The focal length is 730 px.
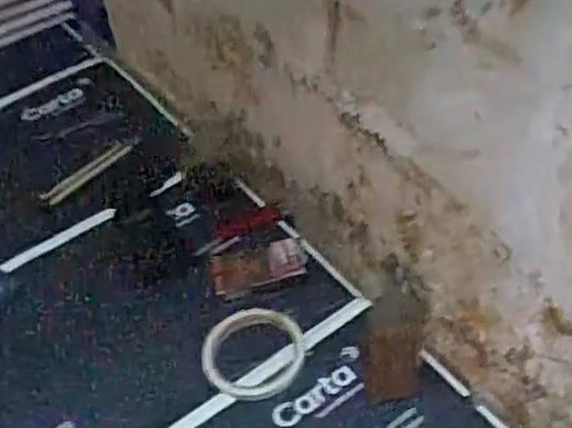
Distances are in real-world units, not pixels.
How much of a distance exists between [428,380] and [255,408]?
0.160 m

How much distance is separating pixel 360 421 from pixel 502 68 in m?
0.347

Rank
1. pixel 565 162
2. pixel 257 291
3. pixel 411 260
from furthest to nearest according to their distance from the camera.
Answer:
1. pixel 257 291
2. pixel 411 260
3. pixel 565 162

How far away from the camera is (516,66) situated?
445 millimetres

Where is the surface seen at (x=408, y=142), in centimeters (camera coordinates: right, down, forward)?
(9.7, -5.6, 57.4)

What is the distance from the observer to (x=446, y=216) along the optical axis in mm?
583

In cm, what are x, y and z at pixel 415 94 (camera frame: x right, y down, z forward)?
(9.7, -8.9, 54.1)

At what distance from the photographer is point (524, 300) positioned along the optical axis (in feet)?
1.778

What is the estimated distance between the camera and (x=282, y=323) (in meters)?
0.722

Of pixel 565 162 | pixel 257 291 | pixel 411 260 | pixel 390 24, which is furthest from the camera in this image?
pixel 257 291

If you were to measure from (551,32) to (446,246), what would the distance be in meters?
0.235

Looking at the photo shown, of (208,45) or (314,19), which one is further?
(208,45)

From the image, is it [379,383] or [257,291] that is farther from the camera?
[257,291]

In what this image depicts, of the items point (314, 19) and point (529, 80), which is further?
point (314, 19)

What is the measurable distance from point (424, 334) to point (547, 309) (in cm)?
17.4

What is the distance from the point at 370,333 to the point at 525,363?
17.1cm

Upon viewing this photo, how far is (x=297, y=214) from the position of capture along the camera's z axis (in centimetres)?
80.8

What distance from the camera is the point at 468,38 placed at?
466 millimetres

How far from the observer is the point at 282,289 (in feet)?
2.461

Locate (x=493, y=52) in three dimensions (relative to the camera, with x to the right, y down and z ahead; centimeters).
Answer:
(13.0, -10.1, 45.2)

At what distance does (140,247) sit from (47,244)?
0.340 feet

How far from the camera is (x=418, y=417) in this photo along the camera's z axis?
2.105 ft

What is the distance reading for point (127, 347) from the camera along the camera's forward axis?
713 millimetres
